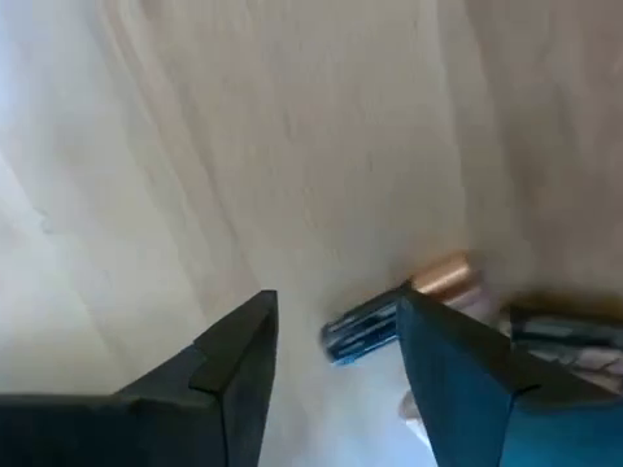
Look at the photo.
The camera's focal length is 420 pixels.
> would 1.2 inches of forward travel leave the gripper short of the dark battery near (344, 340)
No.
